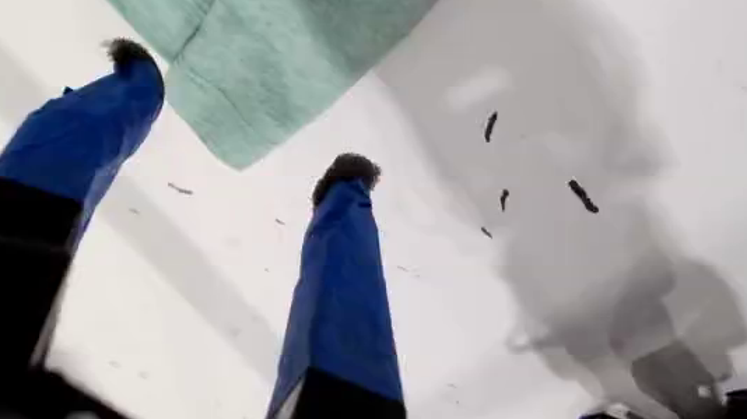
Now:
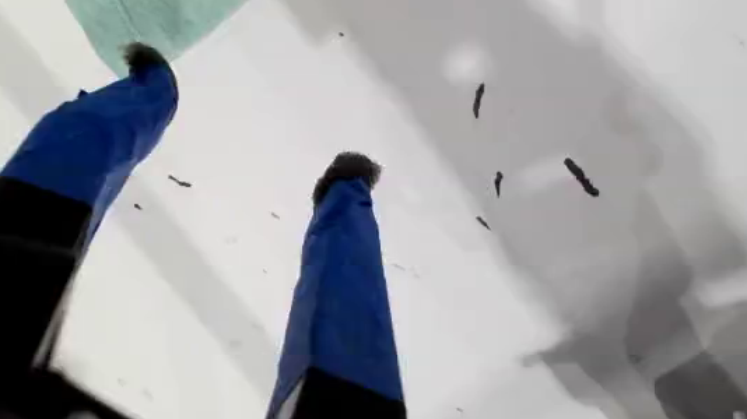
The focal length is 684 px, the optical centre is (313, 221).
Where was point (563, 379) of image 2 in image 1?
[549, 360]
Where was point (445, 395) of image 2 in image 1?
[439, 374]
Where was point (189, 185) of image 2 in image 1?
[189, 192]
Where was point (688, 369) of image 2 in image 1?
[664, 353]
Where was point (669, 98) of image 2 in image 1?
[671, 132]
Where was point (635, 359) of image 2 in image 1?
[616, 345]
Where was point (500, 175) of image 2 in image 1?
[506, 192]
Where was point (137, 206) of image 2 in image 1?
[134, 210]
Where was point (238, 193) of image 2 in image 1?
[242, 201]
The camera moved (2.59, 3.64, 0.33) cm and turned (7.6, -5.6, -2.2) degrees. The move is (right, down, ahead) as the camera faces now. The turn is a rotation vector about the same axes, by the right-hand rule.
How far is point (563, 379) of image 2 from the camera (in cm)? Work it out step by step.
Match in image 1: (549, 360)
Lens distortion: small
With the camera's turn undone = (549, 360) rotated by (-7.6, 5.6, 2.2) degrees = (630, 477)
Shift in y = 477 - 379 = 98 px
Pixels from centre = 477 - 221 = 256 px
Depth = (focal length * move down - pixels from centre * move ahead) / shift = (684 * 3.64 - 256 * 0.33) / 98 = (2489.76 - 84.48) / 98 = 2405.28 / 98 = 24.5 cm
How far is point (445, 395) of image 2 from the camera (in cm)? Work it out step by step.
Match in image 1: (439, 374)
Lens distortion: small
With the camera's turn undone = (439, 374) rotated by (-7.6, 5.6, 2.2) degrees = (508, 484)
Shift in y = 484 - 395 = 89 px
Pixels from centre = 484 - 221 = 263 px
Depth = (focal length * move down - pixels from centre * move ahead) / shift = (684 * 3.64 - 263 * 0.33) / 89 = (2489.76 - 86.79) / 89 = 2402.97 / 89 = 27.0 cm
